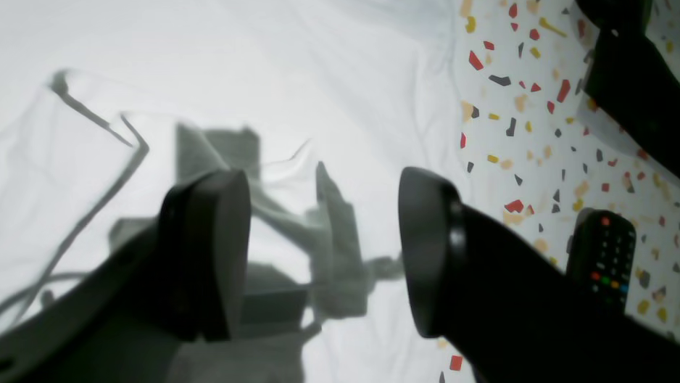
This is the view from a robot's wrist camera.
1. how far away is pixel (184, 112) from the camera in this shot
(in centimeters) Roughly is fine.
about 21 cm
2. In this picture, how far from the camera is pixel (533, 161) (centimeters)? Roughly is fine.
about 31 cm
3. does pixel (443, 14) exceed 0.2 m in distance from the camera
yes
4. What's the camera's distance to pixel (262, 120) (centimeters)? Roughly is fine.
about 22 cm
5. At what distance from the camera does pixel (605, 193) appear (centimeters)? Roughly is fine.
about 34 cm
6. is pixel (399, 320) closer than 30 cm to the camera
yes
